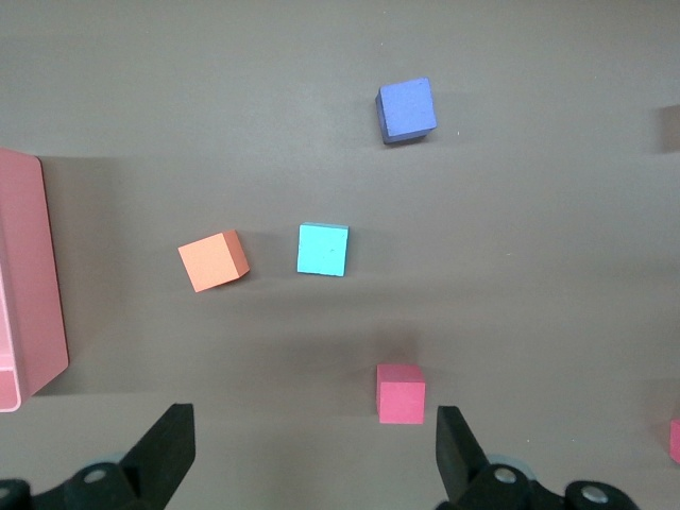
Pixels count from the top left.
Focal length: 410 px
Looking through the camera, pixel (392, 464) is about 619 mm away.
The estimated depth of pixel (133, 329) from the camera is 586 mm.
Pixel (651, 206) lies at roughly 558 mm from the camera.
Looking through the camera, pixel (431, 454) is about 616 mm away.
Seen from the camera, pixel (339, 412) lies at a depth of 605 mm.
